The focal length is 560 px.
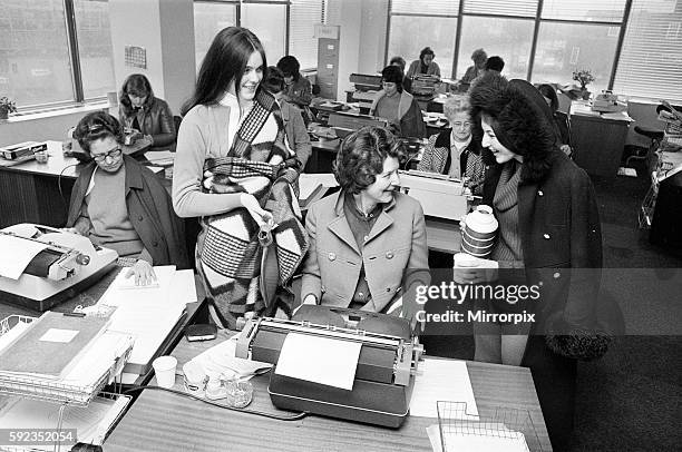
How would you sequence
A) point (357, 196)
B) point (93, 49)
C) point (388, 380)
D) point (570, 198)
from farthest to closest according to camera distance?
point (93, 49), point (357, 196), point (570, 198), point (388, 380)

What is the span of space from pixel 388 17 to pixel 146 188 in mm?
7500

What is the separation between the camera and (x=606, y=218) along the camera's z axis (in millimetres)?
5449

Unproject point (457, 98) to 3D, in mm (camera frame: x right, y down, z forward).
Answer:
(700, -767, 3355)

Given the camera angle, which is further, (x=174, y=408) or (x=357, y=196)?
(x=357, y=196)

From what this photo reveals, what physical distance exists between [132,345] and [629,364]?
2.73 m

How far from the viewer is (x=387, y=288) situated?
6.73ft

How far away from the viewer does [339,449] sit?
134cm

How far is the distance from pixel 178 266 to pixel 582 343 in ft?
5.85

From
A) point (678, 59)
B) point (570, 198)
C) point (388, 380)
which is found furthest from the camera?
point (678, 59)

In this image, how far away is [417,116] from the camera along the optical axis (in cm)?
497

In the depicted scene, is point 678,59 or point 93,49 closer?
point 93,49

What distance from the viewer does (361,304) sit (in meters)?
2.09

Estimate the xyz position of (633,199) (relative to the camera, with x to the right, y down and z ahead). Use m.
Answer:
(3.16, -0.28, 6.03)

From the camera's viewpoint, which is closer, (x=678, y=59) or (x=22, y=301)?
(x=22, y=301)

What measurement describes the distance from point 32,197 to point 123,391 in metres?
2.65

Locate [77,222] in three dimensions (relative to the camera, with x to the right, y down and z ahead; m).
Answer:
(-1.22, -0.02, 2.59)

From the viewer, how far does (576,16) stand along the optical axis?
26.0 ft

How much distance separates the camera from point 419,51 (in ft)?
29.8

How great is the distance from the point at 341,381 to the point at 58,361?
68 centimetres

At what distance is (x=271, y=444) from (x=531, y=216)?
42.9 inches

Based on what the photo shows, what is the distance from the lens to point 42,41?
528 cm

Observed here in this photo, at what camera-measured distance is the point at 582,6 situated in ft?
25.9
